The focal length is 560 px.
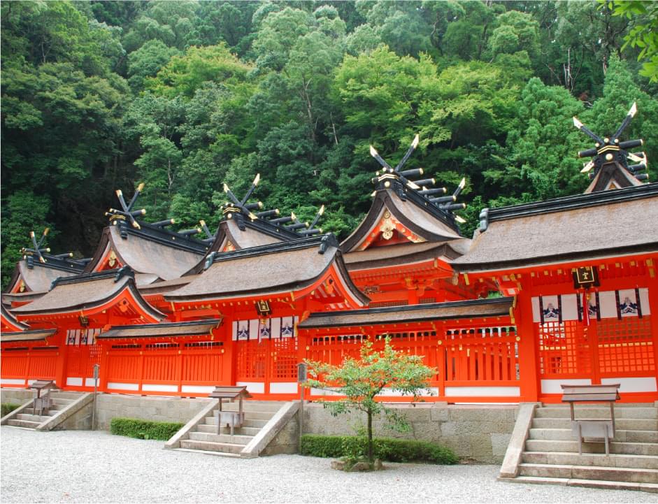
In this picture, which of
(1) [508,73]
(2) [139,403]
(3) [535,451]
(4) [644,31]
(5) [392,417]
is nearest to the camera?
(4) [644,31]

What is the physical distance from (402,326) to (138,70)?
52748 mm

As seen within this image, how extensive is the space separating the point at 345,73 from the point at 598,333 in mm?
34360

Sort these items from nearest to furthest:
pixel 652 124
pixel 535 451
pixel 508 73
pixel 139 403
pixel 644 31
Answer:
pixel 644 31, pixel 535 451, pixel 139 403, pixel 652 124, pixel 508 73

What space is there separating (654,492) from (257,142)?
39.3 m

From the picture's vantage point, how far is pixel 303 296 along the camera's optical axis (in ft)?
45.6

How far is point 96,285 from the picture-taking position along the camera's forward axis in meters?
19.3

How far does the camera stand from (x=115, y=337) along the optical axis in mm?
17656

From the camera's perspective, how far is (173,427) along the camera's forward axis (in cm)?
1477

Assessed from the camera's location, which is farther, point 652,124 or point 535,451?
point 652,124

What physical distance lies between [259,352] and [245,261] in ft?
9.22

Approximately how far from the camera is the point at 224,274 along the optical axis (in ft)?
51.4

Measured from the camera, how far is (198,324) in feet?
51.9

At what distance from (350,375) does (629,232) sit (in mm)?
5683

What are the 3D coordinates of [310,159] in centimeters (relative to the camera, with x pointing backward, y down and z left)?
(-4406, -725, 143)

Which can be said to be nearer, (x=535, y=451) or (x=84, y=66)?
(x=535, y=451)

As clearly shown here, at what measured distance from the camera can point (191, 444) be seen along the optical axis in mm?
12734

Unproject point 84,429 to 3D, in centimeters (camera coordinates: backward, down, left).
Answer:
(-1739, 551, 759)

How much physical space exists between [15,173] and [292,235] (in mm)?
28355

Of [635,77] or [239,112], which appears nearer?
[635,77]

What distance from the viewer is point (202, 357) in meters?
15.7

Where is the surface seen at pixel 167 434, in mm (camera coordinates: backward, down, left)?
(-14812, 4820, 4266)

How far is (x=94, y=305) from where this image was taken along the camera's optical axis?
17359mm
